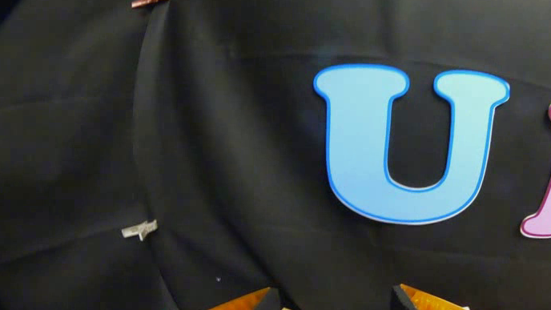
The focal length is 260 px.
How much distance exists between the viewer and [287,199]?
497mm

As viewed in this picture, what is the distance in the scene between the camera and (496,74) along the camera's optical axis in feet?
0.900

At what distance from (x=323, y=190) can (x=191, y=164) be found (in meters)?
0.338

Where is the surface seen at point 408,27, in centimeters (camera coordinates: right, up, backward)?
(20.8, 25.2, -33.9)

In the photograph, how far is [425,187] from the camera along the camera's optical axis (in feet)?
1.202

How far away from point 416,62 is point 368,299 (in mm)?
537

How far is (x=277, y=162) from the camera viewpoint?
1.643 feet

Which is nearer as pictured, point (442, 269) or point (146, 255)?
point (442, 269)

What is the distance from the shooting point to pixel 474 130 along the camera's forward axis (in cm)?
31.1

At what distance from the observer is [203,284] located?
656mm

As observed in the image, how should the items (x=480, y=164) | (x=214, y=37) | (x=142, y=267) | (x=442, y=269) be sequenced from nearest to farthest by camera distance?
(x=480, y=164) < (x=442, y=269) < (x=214, y=37) < (x=142, y=267)

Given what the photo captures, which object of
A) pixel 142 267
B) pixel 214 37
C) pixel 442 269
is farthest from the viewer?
pixel 142 267

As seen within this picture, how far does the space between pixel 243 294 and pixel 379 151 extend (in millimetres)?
555

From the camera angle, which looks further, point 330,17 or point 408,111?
point 330,17

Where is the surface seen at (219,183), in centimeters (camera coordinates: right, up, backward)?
(-12.8, -6.9, -56.9)

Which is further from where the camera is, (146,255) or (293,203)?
(146,255)

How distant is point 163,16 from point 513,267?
43.00 inches

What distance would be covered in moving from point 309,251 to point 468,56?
51.2 cm

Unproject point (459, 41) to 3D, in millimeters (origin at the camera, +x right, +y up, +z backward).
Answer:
(282, 223, -299)

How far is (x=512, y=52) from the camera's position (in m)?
0.248

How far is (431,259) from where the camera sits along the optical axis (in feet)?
1.205

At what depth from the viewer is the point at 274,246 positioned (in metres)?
0.521

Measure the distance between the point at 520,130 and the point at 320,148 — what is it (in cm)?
35.7
